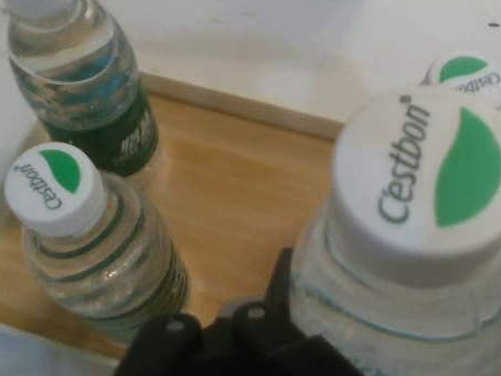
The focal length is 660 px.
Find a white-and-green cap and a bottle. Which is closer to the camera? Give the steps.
White-and-green cap: pixel (54, 189), depth ≈ 23.6 cm
Bottle: pixel (103, 258), depth ≈ 26.8 cm
Compare the depths: 23.6 < 26.8
Closer to the camera: white-and-green cap
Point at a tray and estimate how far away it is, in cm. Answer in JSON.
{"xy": [237, 183], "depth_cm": 44.9}
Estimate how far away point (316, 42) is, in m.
0.506
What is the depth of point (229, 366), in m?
0.127
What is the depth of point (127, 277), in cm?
28.4
